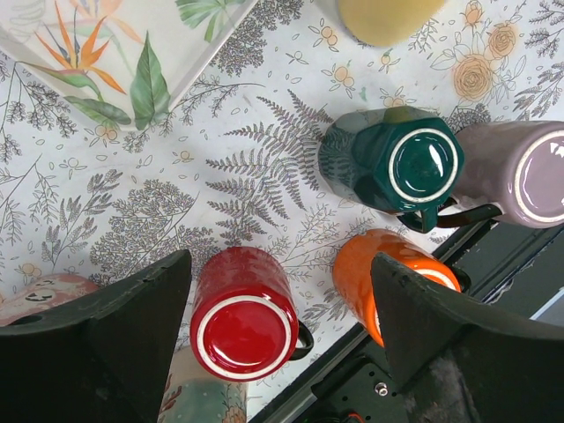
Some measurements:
Input: Looking at this photo, which side of the mauve mug at 509,182 holds the red mug at 248,330, left or right?
Output: Left
Input: In a frame centered on the mauve mug at 509,182 with image x pointing right, is the x coordinate of the red mug at 248,330 positive or negative?
Output: Negative
Input: Switching sharp focus from the orange mug at 353,262 to the green mug at 394,160, should the focus distance move farther or nearer?
Output: Nearer
Input: For someone looking through this camera's viewfinder, is the green mug at 394,160 on their left or right?
Output: Right
